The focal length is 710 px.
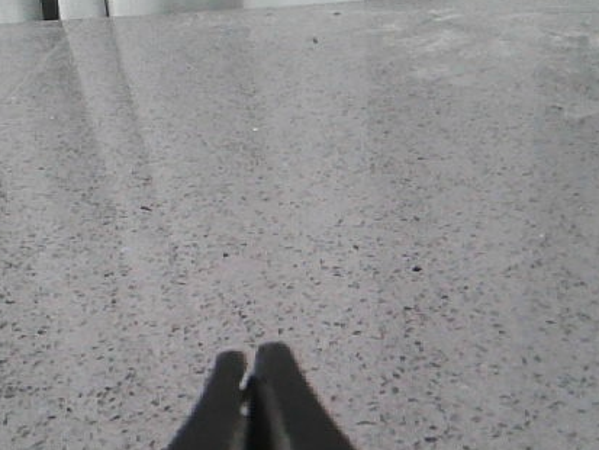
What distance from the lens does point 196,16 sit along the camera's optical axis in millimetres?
614

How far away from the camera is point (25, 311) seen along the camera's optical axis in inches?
10.18

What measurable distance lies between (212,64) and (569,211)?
0.281m

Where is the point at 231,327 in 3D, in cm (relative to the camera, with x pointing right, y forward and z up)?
(-2.4, 24.6, -3.5)

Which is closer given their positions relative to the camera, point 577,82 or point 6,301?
point 6,301

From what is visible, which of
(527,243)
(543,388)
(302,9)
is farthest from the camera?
(302,9)

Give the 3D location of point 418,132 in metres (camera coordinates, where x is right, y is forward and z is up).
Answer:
(0.062, 0.380, 0.049)

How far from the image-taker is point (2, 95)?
0.467 m

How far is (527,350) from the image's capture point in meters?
0.231

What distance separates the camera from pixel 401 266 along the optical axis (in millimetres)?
275

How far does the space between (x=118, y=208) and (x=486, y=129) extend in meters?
0.193

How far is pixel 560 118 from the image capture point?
386mm

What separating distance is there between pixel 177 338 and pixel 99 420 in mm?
41

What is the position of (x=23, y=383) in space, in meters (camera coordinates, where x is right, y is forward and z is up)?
(-0.088, 0.225, -0.051)

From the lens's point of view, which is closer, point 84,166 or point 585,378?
point 585,378

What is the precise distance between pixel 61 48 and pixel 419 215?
364mm

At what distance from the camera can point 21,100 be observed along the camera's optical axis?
1.490ft

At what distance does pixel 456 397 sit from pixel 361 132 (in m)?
0.197

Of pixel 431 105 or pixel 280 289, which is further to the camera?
pixel 431 105

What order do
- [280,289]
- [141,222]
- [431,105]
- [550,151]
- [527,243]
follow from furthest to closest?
1. [431,105]
2. [550,151]
3. [141,222]
4. [527,243]
5. [280,289]

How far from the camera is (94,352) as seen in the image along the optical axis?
0.237 m

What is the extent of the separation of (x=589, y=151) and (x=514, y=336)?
0.489 feet

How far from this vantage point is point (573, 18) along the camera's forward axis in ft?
1.781
